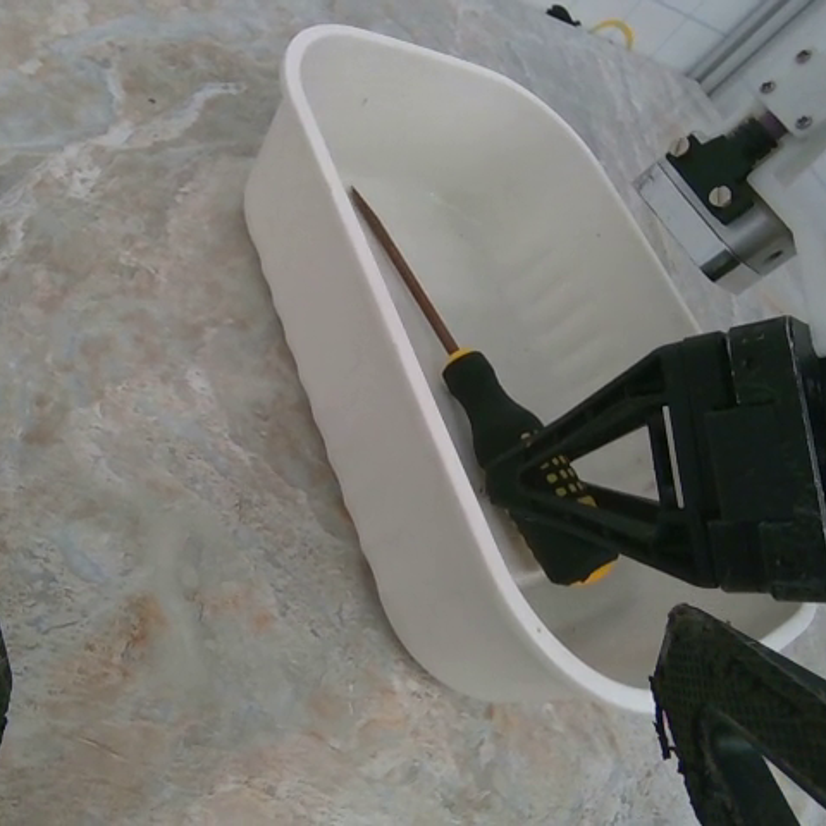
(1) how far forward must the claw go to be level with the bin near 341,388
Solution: ~120 mm
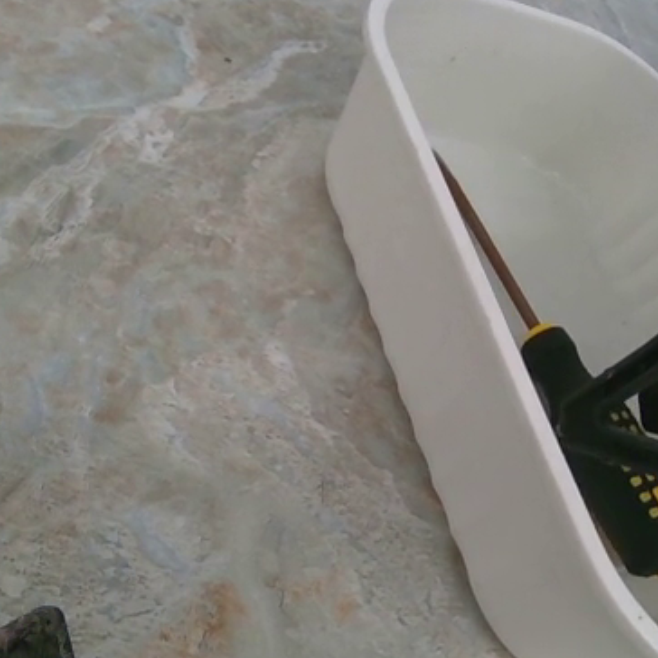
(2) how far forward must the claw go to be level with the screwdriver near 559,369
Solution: ~159 mm
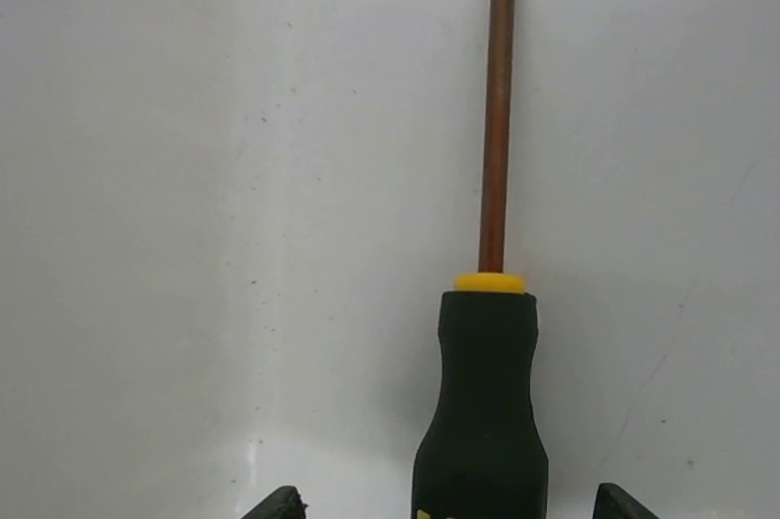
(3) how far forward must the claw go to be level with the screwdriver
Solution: ~7 mm
